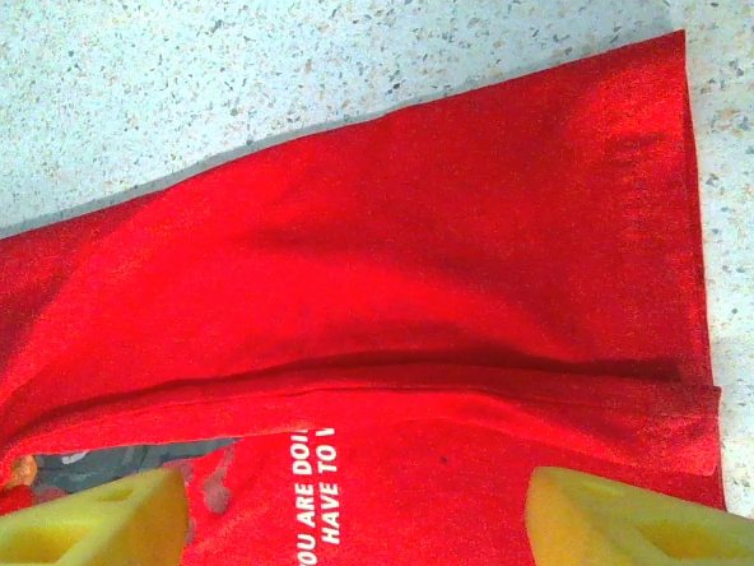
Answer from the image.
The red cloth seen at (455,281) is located 11.3 centimetres from the end effector's fingertips.
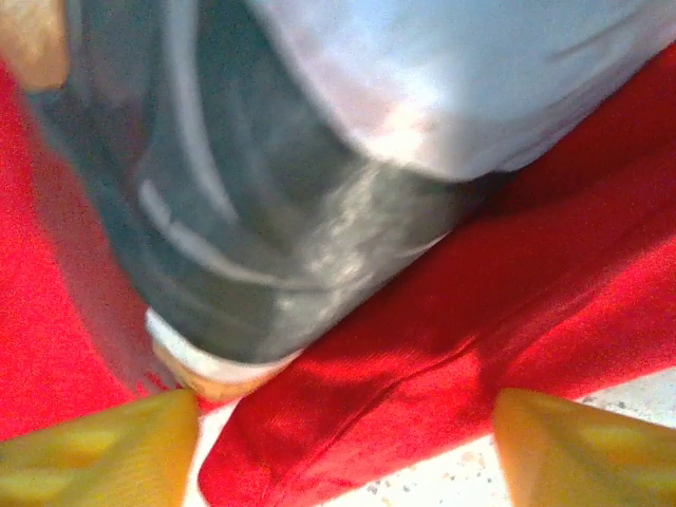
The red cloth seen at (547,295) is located 4.9 centimetres from the end effector's fingertips.
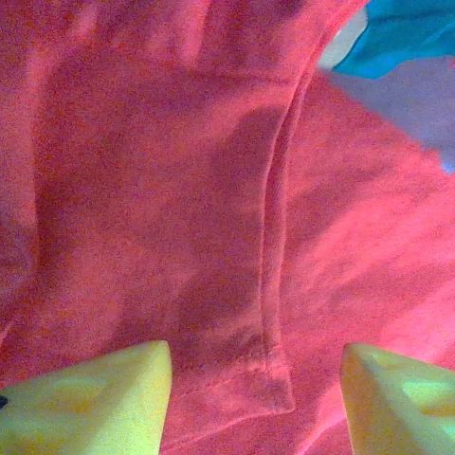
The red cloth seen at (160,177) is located 5.4 centimetres from the end effector's fingertips.
